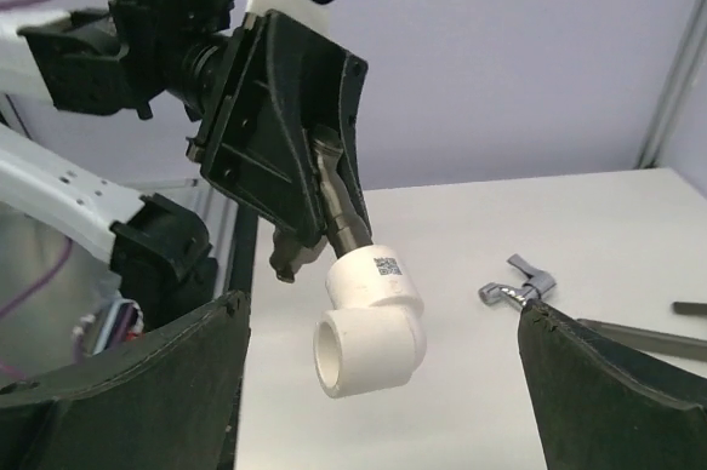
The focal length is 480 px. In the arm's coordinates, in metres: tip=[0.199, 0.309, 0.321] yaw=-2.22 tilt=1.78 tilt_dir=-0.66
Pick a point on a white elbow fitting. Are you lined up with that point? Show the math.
White elbow fitting: at (370, 322)
Where the gripper would land if it went straight down: below the picture
Gap right in the picture ≈ -0.004 m
Gap up in the picture ≈ 0.021 m
Picture right, in the arm's axes = (cos(yaw), sin(yaw)) = (cos(-2.22), sin(-2.22)) = (-0.605, -0.797)
Picture up, in the arm's axes = (-sin(yaw), cos(yaw)) = (0.797, -0.605)
Move = gap right × picture right + gap up × picture up = -0.004 × (-0.605, -0.797) + 0.021 × (0.797, -0.605) = (0.019, -0.010) m
Goal = tip + move = (0.199, 0.309) + (0.019, -0.010) = (0.218, 0.299) m
Length of the move = √(0.019² + (-0.010)²) = 0.021 m
Lined up (within 0.02 m)? 0.021 ≥ 0.02, so no
